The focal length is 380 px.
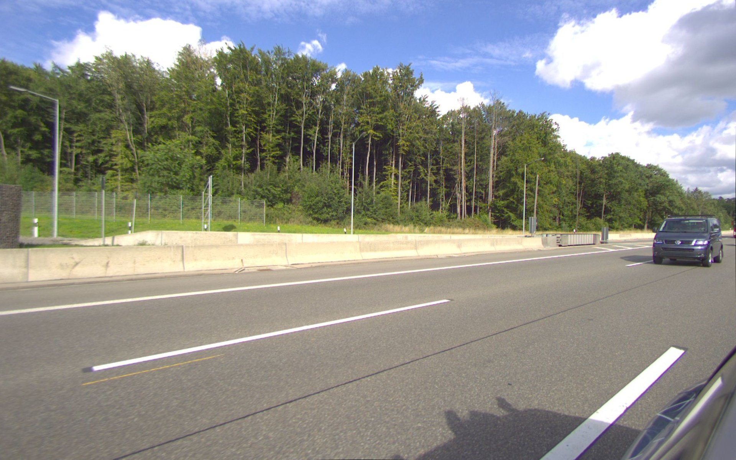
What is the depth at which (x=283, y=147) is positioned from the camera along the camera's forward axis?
73015 mm

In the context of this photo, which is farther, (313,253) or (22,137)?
(22,137)

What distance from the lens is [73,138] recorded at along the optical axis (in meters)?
79.3

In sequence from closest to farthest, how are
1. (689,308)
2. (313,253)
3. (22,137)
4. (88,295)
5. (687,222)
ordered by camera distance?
(689,308) < (88,295) < (313,253) < (687,222) < (22,137)

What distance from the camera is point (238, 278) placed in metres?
10.3

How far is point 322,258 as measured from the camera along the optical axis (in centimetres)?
1460

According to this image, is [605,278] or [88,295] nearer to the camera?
[88,295]

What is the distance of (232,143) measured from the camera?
6315 centimetres

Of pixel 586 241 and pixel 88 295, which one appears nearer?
pixel 88 295

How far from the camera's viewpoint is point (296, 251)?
553 inches

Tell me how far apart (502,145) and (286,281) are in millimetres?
78556

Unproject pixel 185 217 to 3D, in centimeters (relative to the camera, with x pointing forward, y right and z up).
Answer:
(3837, -1793, 77)

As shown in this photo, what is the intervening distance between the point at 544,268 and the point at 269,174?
4003 centimetres

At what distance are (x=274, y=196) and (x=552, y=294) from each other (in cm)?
4103

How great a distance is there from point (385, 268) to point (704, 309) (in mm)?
8126

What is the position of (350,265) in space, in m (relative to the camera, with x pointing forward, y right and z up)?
(14.11, -0.47, -1.41)

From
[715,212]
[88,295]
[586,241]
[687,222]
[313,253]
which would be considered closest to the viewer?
[88,295]

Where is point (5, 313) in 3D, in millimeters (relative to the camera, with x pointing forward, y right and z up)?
(6146, -5777, -1369)

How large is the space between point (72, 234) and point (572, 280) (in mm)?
30792

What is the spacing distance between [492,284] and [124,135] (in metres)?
75.8

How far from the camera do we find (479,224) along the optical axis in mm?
57365

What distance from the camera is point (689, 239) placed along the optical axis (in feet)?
50.5

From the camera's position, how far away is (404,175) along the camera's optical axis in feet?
257
